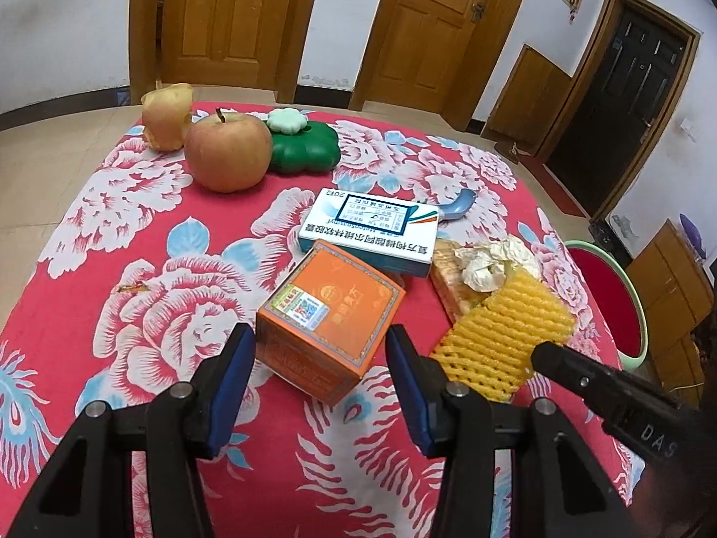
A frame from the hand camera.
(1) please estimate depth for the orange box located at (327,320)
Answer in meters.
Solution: About 0.106 meters.
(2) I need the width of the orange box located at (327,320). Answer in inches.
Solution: About 1.7 inches.
